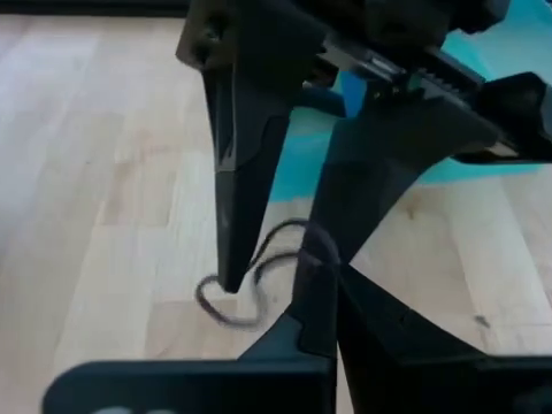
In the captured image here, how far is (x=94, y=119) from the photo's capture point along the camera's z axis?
296 millimetres

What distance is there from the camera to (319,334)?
0.065 m

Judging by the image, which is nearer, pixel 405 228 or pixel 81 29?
pixel 405 228

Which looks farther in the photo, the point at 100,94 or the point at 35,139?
the point at 100,94

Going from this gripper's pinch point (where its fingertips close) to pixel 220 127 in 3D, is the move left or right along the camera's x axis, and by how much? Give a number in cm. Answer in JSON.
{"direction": "left", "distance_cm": 3.4}

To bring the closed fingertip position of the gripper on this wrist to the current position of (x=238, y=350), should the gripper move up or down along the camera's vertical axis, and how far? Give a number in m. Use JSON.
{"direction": "down", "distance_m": 0.057}

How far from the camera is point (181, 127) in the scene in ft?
0.954

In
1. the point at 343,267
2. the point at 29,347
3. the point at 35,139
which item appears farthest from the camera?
the point at 35,139

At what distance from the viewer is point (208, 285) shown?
221 mm

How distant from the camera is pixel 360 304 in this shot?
3.04 inches

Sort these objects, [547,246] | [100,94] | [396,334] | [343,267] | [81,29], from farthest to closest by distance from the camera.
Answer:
[81,29]
[100,94]
[547,246]
[343,267]
[396,334]

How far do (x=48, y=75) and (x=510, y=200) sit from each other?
0.377 m

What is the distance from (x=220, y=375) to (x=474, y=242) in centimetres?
24.0

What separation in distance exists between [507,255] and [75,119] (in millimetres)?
326

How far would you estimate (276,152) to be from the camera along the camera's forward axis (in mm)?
102

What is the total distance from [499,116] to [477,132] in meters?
0.031

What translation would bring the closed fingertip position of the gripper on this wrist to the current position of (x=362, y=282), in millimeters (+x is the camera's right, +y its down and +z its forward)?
(5, -2, -19)

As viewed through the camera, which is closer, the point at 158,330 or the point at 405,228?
the point at 158,330

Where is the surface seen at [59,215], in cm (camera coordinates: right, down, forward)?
(-14.0, 0.6, 24.9)

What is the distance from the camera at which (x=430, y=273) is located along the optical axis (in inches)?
8.78

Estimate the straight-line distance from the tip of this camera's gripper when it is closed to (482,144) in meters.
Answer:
0.063

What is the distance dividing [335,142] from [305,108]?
16.4 centimetres

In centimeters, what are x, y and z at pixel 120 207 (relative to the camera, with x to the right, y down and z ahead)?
(-10.2, 0.1, 25.1)

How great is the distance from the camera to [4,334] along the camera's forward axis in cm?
20.8

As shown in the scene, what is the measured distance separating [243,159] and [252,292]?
0.441ft

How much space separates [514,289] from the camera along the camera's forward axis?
0.711 ft

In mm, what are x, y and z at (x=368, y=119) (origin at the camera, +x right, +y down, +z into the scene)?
(33, -31, 130)
